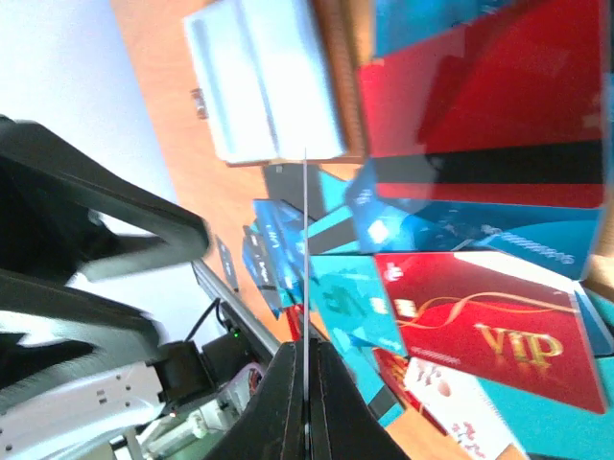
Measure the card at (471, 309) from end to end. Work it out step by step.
Physical span ≈ 8.5 cm
Opposite edges: (384, 282), (588, 345)
Apparent span = √((588 − 384)² + (345 − 282)²) = 214 px
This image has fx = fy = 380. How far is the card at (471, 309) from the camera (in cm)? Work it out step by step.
Depth = focal length × physical span / apparent span = 380 × 8.5 / 214 = 15.1 cm
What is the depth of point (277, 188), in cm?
27.7
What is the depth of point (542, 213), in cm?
10.6
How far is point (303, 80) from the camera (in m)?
0.179
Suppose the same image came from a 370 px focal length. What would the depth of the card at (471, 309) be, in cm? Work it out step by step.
Depth = focal length × physical span / apparent span = 370 × 8.5 / 214 = 14.7 cm
